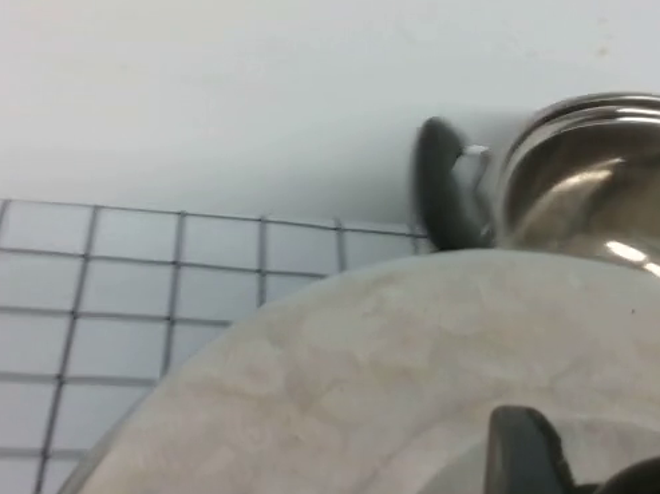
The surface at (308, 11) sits 44.0 centimetres from the camera.
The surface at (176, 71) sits 45.6 centimetres from the camera.
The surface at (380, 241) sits 52.2 centimetres from the camera.
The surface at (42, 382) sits 39.6 centimetres from the camera.
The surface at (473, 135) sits 50.2 centimetres from the camera.
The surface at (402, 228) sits 53.8 centimetres from the camera.
